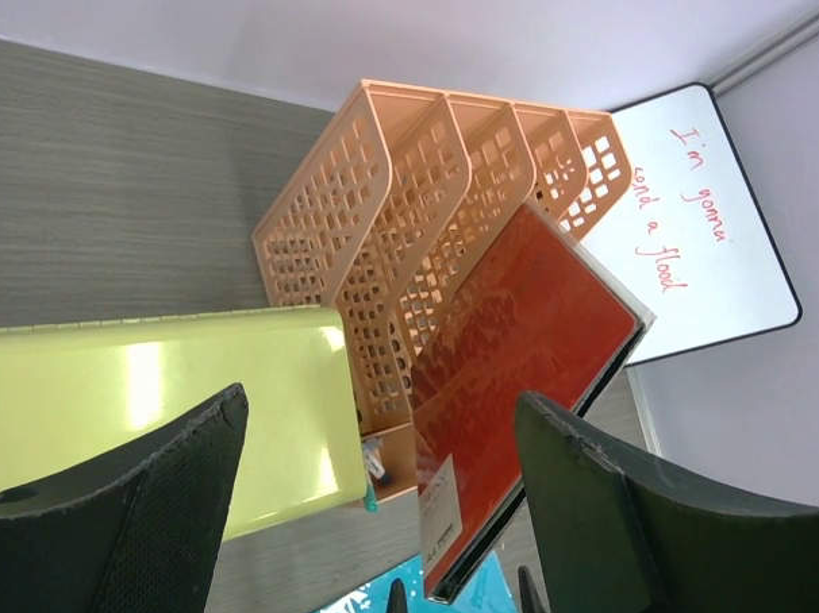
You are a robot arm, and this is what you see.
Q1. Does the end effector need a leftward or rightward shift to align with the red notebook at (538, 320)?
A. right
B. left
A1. A

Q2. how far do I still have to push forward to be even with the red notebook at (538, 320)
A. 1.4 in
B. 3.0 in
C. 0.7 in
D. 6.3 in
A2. D

